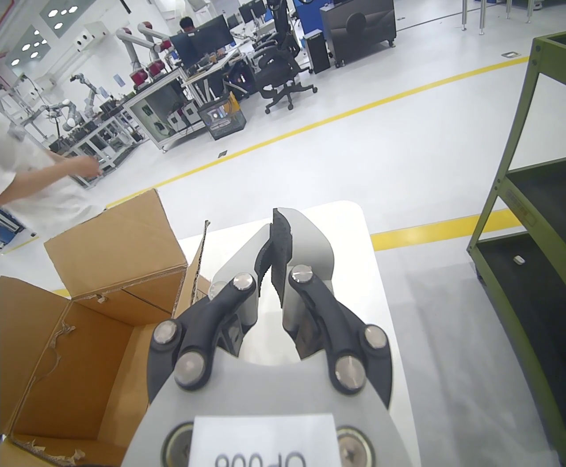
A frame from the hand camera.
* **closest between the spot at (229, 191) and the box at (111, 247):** the box at (111, 247)
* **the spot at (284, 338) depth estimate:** 352 millimeters
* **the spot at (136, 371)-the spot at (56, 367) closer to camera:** the spot at (56, 367)
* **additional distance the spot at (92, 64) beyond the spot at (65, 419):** 4179 millimeters
